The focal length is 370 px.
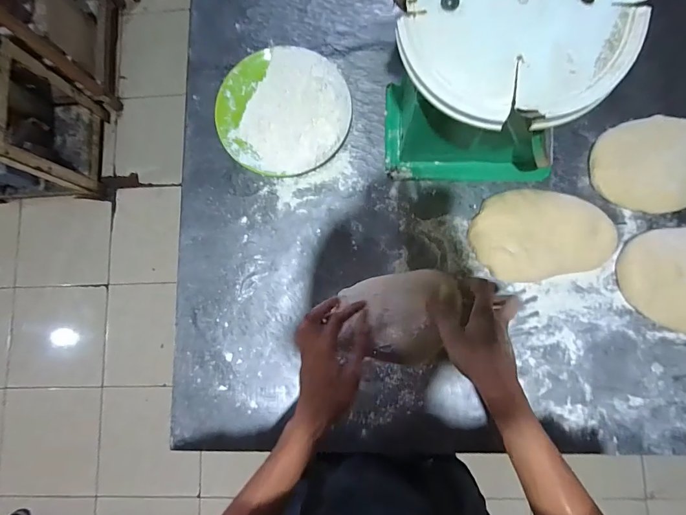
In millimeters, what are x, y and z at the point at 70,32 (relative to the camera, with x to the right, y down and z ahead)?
(-1007, -834, 1366)

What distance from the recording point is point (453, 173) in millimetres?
606

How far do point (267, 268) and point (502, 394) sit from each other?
391mm

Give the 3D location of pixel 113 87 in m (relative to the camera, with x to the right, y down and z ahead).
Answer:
(-0.927, -0.686, 1.492)

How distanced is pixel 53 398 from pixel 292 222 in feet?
4.742

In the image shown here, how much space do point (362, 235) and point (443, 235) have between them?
0.132 m

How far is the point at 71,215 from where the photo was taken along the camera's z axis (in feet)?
4.671

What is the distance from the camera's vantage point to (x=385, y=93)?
62.5 centimetres

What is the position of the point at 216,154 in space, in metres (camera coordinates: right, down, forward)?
(-0.217, -0.176, 0.634)

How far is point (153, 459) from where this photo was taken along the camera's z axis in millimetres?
1394

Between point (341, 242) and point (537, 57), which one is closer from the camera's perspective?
point (537, 57)

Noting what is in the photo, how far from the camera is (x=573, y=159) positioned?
1.969 ft

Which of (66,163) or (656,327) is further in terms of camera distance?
(66,163)

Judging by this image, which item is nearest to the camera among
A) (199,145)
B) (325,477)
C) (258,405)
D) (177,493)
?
(325,477)

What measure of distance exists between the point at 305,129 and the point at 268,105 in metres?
0.083

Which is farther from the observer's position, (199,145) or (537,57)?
(199,145)

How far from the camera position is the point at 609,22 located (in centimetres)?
34.7

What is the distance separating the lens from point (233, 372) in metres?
0.584

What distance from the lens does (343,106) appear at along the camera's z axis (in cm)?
58.9

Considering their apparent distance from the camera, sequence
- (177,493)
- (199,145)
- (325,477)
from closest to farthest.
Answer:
1. (325,477)
2. (199,145)
3. (177,493)

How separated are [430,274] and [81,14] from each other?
1.785 metres

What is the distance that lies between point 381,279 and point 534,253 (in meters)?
0.245

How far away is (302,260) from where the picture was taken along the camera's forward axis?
23.91 inches
